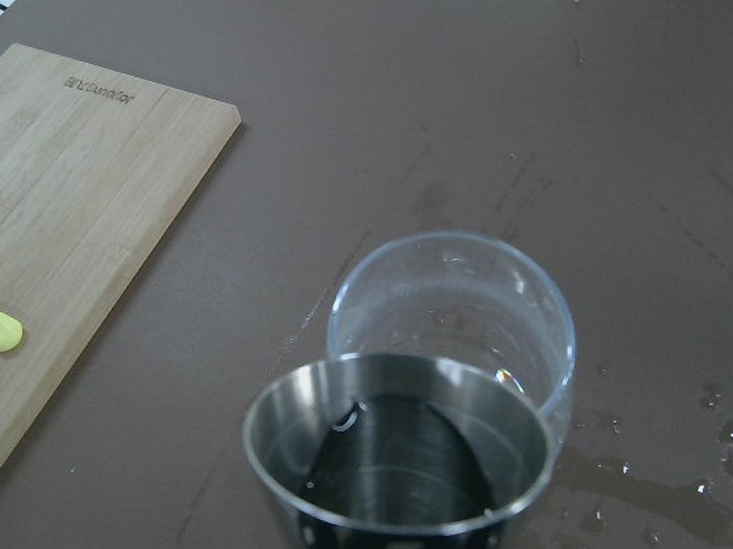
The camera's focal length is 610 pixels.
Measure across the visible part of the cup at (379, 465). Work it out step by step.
Physical size ≈ 8.3 cm
Edge pixels: (251, 465), (550, 465)
Apparent size = 550 − 251 = 299 px
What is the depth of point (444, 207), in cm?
40.6
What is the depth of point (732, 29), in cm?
44.5
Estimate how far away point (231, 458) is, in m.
0.346
